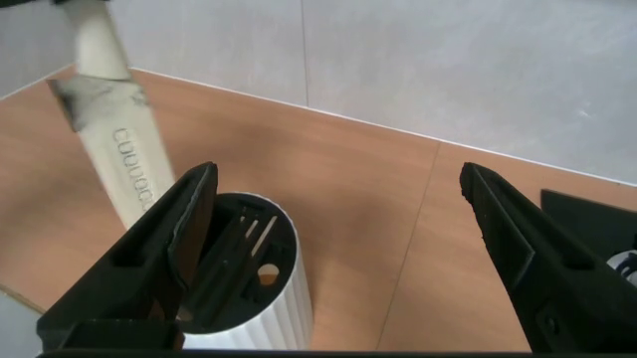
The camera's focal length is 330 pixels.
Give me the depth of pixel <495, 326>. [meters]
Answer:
Pixel <495, 326> sits about 0.455 m away.
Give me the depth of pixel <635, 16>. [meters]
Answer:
Pixel <635, 16> sits about 0.439 m away.
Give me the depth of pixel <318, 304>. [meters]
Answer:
Pixel <318, 304> sits about 0.487 m away.
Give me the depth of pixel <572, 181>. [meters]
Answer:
Pixel <572, 181> sits about 0.628 m away.
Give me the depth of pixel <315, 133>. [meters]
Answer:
Pixel <315, 133> sits about 0.762 m away.
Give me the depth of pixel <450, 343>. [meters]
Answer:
Pixel <450, 343> sits about 0.444 m away.
